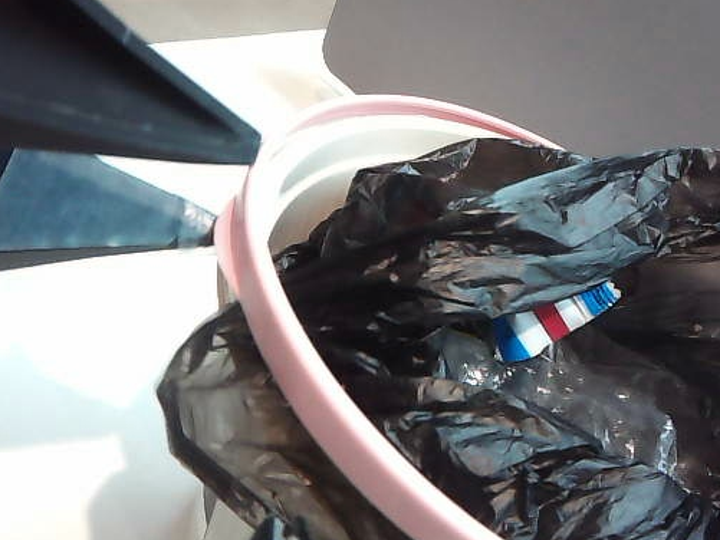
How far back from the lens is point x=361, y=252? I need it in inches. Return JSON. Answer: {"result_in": 7.2}
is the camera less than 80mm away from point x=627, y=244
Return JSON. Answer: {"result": false}
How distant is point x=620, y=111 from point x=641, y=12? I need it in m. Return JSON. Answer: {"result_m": 0.088}
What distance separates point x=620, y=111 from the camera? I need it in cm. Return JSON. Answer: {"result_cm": 62.9}
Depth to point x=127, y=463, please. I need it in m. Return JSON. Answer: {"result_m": 0.418}
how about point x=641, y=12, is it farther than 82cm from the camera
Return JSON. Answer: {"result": false}
